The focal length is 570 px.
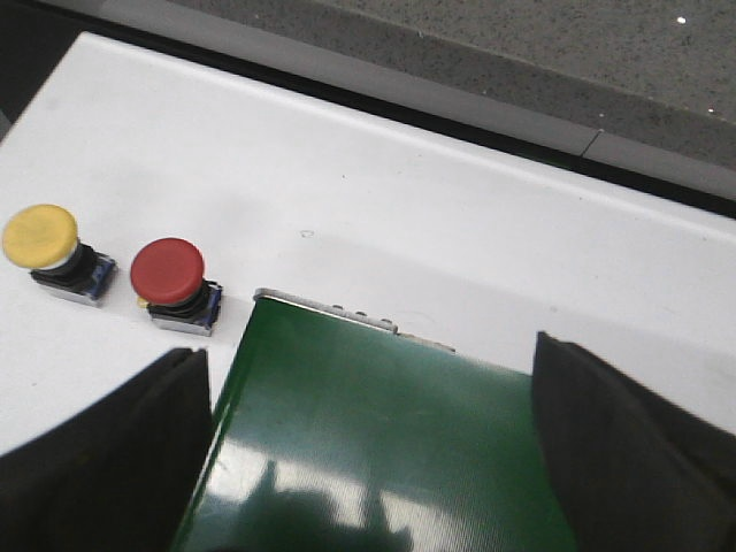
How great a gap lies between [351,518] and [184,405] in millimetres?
197

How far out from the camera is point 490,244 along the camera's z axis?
1.348ft

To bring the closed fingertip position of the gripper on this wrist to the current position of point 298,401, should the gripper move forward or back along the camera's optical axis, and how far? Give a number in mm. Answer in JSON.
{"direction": "forward", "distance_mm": 171}

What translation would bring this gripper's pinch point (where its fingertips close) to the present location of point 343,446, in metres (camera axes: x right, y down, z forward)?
(-0.012, 0.063, 0.164)

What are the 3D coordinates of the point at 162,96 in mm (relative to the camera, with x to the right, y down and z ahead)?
(-159, -121, 440)

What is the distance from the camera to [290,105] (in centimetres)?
44.8

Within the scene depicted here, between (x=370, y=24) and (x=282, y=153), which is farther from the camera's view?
(x=282, y=153)

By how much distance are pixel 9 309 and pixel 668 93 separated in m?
0.44

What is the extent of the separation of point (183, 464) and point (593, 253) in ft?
1.23

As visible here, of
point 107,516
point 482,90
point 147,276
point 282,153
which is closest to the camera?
point 107,516

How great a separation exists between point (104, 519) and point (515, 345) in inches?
13.22

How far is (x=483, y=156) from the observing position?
0.44 metres

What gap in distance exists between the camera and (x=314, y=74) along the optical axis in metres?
0.44

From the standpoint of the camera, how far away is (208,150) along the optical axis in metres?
0.42

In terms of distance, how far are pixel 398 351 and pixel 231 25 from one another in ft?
0.88

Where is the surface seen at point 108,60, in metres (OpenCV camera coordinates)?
(-0.204, -0.151, 0.449)

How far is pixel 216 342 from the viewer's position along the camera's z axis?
36.3cm

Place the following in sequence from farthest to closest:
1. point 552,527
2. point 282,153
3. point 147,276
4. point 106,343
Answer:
point 282,153, point 106,343, point 147,276, point 552,527

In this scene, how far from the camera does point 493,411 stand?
0.966 feet

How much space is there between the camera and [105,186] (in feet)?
1.32

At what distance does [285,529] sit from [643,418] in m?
0.22

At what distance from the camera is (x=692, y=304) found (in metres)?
0.41

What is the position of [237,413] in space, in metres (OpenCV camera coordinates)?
(-0.065, 0.080, 0.282)

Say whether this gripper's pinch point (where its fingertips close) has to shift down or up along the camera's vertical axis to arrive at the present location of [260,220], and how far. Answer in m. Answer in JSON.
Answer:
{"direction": "up", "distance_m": 0.056}

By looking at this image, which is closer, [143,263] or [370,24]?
[143,263]

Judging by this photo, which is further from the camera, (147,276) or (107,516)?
(147,276)

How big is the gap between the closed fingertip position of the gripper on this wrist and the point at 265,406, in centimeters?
18.2
